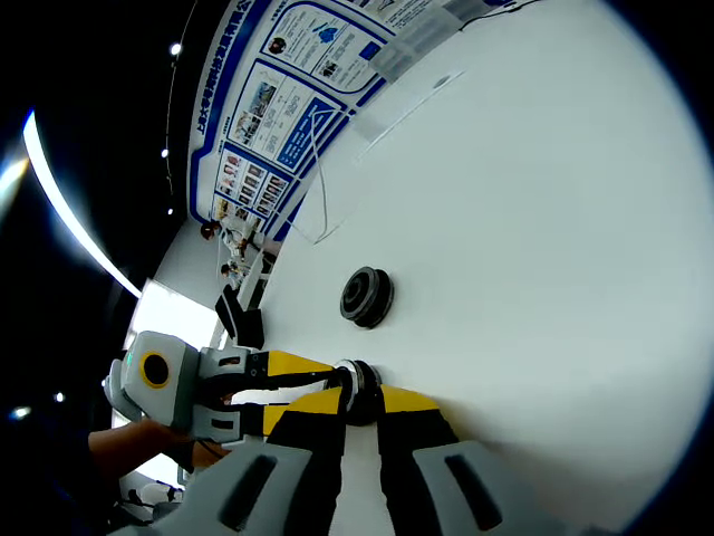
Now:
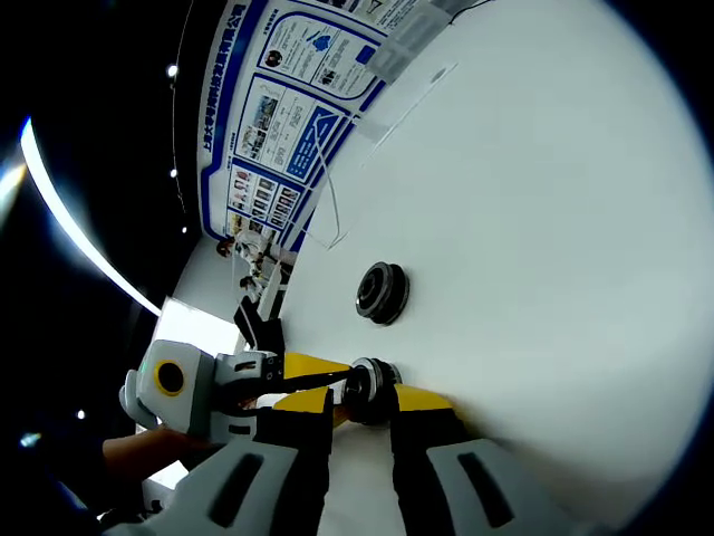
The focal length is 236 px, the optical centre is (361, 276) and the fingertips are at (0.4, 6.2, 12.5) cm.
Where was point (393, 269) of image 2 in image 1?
[379, 275]
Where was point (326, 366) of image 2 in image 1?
[309, 366]
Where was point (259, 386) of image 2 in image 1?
[242, 382]
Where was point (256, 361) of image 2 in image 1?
[240, 356]
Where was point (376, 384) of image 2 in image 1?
[358, 386]
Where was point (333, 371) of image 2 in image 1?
[315, 370]
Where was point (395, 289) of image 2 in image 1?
[380, 294]
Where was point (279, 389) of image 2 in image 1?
[262, 385]
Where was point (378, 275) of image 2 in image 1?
[364, 279]
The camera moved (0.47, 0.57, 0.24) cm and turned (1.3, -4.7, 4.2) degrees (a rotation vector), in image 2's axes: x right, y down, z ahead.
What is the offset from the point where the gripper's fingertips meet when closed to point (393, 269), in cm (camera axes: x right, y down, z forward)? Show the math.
Same point in image 1: (379, 275)
Lens distortion: small
Corrected for the turn = (379, 275) rotated by (-1.3, 4.7, -4.2) degrees = (399, 278)
Disparity in y = 278 - 269 = 9 px, too small to triangulate
Depth ~ 15.6 cm
Right of the camera = (x - centre x) * depth / focal length = (393 - 361) * 15.6 / 236 = 2.1 cm
Down from the camera = (y - centre y) * depth / focal length = (269 - 276) * 15.6 / 236 = -0.5 cm
Offset = (right, down, depth) - fingertips = (2.1, -0.5, 15.6) - (0.4, 6.2, 12.5) = (1.7, -6.7, 3.1) cm
Would the fingertips close on that exact spot? no
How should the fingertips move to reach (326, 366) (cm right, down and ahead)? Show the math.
Same point in image 1: (309, 366)
Lens distortion: small
Corrected for the turn = (309, 366) rotated by (-1.3, 4.7, -4.2) degrees = (335, 374)
Disparity in x = 335 - 326 = 9 px, too small to triangulate
Depth ~ 13.9 cm
Right of the camera ~ -2.2 cm
Down from the camera ~ 5.6 cm
Offset = (right, down, depth) - fingertips = (-2.2, 5.6, 13.9) - (0.4, 6.2, 12.5) = (-2.6, -0.6, 1.4) cm
Would the fingertips close on that exact spot? maybe
